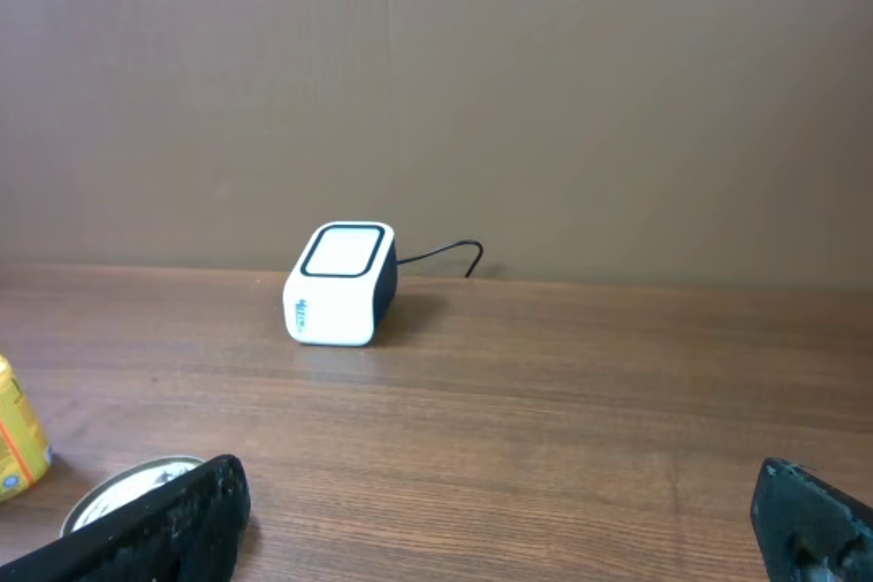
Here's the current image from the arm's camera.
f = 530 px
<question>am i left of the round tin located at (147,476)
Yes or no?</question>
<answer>No</answer>
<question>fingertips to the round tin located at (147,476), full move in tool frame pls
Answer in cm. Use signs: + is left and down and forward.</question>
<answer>[21.2, 15.9, 16.3]</answer>
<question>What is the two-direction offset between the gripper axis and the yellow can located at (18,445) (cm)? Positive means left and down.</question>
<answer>[31.5, 16.2]</answer>
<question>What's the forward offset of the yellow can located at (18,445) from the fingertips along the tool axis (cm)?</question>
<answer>19.1</answer>
